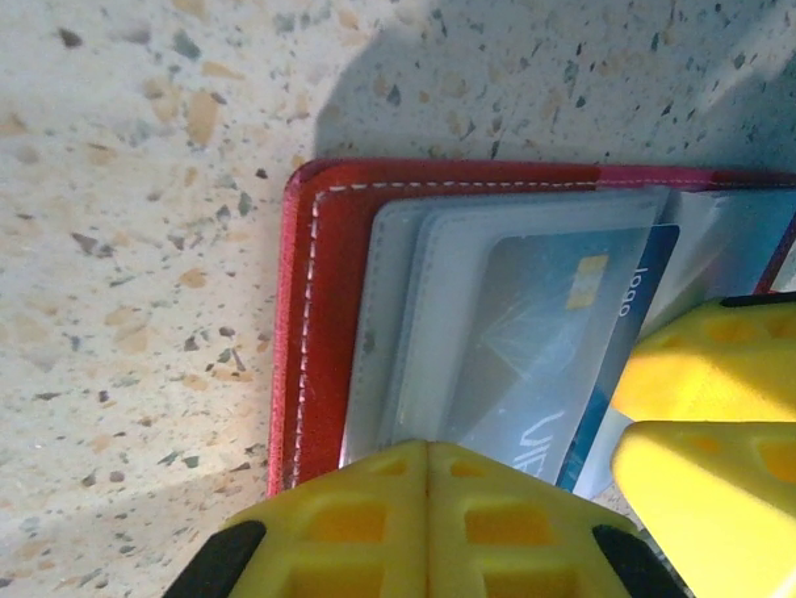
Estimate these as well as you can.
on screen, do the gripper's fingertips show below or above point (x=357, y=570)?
Above.

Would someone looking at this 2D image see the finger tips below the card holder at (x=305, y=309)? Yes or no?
Yes.

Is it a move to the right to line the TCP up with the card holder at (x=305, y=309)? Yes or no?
No.

